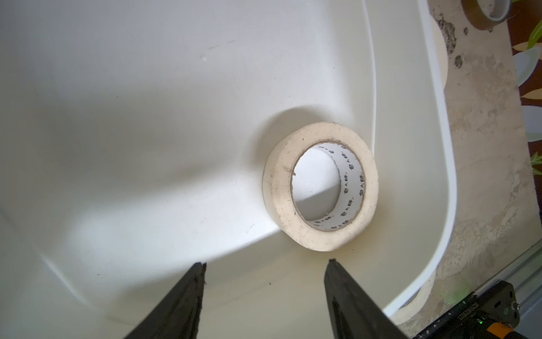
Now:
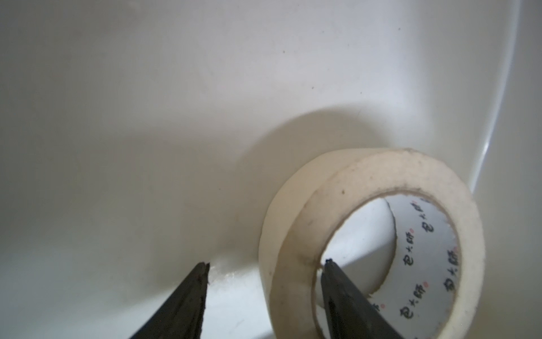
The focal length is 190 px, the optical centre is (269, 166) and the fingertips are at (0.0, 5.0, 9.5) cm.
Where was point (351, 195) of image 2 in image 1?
[307, 141]
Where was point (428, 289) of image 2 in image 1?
[353, 199]
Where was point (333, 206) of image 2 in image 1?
[299, 145]
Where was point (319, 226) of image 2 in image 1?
[292, 154]
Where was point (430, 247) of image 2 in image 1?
[353, 178]
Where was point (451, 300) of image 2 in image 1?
[362, 199]
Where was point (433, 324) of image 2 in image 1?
[354, 212]
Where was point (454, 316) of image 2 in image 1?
[364, 208]
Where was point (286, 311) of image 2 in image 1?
[279, 192]
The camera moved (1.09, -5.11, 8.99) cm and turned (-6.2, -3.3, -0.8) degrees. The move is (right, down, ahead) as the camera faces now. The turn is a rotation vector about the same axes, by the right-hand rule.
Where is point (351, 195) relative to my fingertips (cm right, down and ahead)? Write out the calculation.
In image 1: (307, 141)
Lens distortion: small
With the camera's turn undone = (307, 141) rotated by (6.2, 3.3, 0.8) degrees = (320, 120)
Parallax in y = 120 - 195 = -75 px
Pixels from centre = 120 - 166 = -46 px
Depth = (focal length * move down - pixels from centre * move ahead) / parallax = (190 * (-5.11) - (-46) * 8.99) / (-75) = (-970.9 - (-413.54)) / (-75) = -557.36 / (-75) = 7.4 cm
Right of the camera = (x - centre x) * depth / focal length = (351 - 269) * 7.4 / 190 = 3.2 cm
Down from the camera = (y - centre y) * depth / focal length = (195 - 166) * 7.4 / 190 = 1.1 cm
Offset = (right, down, depth) - fingertips = (3.2, 1.1, 7.4) - (0.0, 5.0, 9.5) = (3.2, -3.9, -2.1) cm
Between the fingers? no
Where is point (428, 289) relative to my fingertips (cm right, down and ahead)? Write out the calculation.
In image 1: (353, 199)
Lens distortion: small
With the camera's turn undone = (353, 199) rotated by (6.2, 3.3, 0.8) degrees = (365, 180)
Parallax in y = 180 - 289 = -109 px
Pixels from centre = 180 - 166 = 14 px
Depth = (focal length * move down - pixels from centre * move ahead) / parallax = (190 * (-5.11) - 14 * 8.99) / (-109) = (-970.9 - 125.86) / (-109) = -1096.76 / (-109) = 10.1 cm
Right of the camera: about 8.5 cm
Down from the camera: about 6.1 cm
Offset = (right, down, depth) - fingertips = (8.5, 6.1, 10.1) - (0.0, 5.0, 9.5) = (8.5, 1.1, 0.6) cm
Between the fingers? no
